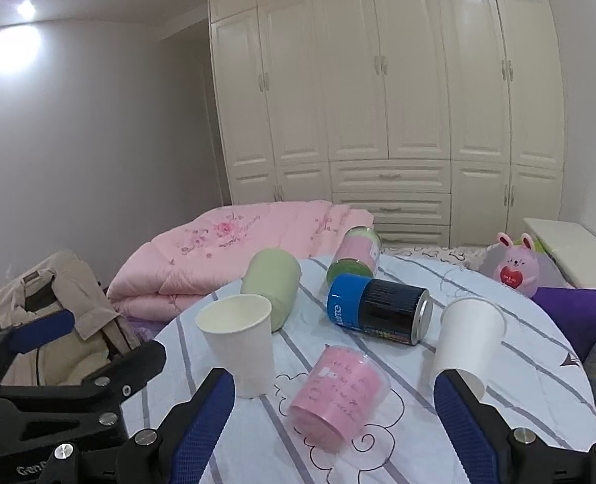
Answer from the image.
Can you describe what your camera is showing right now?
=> My black gripper is in front of a round table with a striped white cloth, holding several cups and a can, in a bedroom with cream wardrobes and a pink floral quilt behind.
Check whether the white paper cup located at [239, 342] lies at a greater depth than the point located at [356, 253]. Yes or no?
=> no
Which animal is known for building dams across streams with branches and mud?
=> The beaver is known for building dams.
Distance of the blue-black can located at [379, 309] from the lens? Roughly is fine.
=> 319mm
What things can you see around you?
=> Cups, a can, a striped tablecloth, a pink quilt, wardrobes, a pink plush toy, a beige garment
